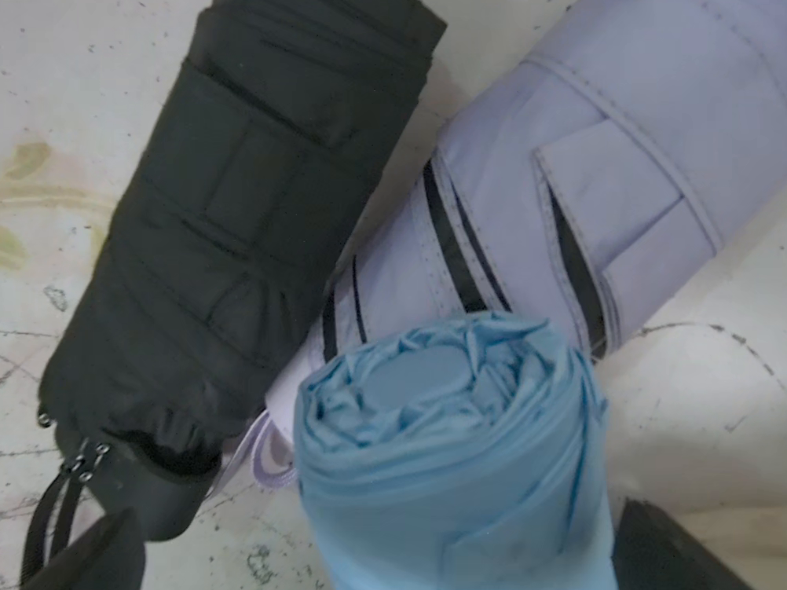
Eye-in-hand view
To move the view from the lilac umbrella at column 647, row 103 over to the black umbrella at column 247, row 200, should the camera pan left or right?
a. right
b. left
-> b
If a flashlight at the black umbrella at column 247, row 200 were aimed straight at the blue umbrella at column 457, row 511, which way across the photo would its beam point, right or left?
a. left
b. right
-> b
Which has less clearance from the photo's top edge, the lilac umbrella at column 647, row 103 or the blue umbrella at column 457, row 511?
a. the blue umbrella
b. the lilac umbrella
-> b
If the wrist camera were aimed at the blue umbrella at column 457, row 511, which way should it pan to aim at the lilac umbrella at column 647, row 103, right or left?
a. right
b. left
-> a
